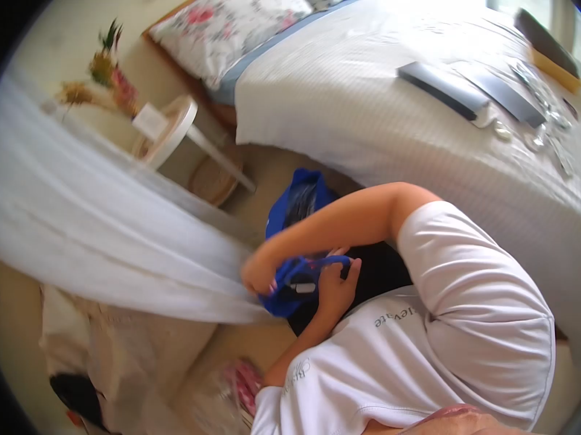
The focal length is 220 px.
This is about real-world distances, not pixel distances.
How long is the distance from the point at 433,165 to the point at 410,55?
1.056 ft

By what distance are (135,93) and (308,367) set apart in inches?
36.88

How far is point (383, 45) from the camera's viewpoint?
436 millimetres

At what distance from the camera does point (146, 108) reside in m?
0.627

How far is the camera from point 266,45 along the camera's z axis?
723 mm

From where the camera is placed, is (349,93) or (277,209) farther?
(277,209)

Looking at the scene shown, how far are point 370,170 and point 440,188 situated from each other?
0.544ft

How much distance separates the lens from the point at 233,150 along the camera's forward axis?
1094 millimetres

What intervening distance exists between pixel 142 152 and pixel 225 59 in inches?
19.75

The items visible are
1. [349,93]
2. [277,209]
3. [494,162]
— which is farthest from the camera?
[277,209]

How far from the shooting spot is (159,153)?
0.670 m

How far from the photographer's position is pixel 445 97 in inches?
11.45

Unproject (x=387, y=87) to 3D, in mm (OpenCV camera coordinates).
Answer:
(192, -271, 373)

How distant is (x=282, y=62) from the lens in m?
0.552

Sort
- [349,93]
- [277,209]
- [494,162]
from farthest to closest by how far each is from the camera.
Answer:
[277,209], [349,93], [494,162]

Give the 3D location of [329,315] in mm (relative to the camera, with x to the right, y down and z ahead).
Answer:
(67, 173, 363)

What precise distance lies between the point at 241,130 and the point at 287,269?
20.08 inches

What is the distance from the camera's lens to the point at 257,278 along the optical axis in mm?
385

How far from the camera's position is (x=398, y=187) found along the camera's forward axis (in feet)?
0.893

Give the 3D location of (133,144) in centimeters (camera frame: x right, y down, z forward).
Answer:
(-76.7, -35.9, 84.8)

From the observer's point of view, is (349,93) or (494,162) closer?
(494,162)

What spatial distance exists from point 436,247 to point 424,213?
5.0cm
